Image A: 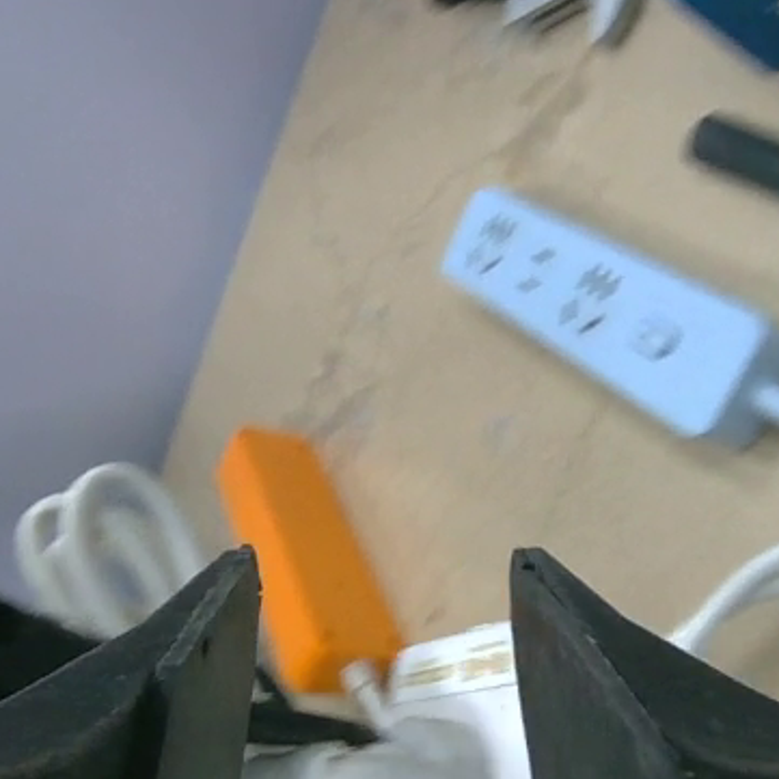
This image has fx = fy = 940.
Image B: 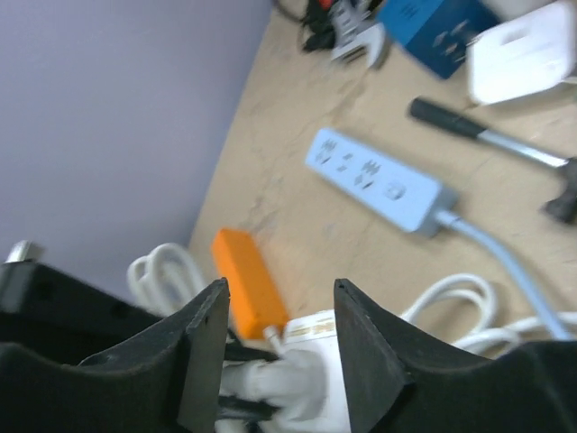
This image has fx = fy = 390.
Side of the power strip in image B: right.
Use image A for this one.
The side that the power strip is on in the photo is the right.
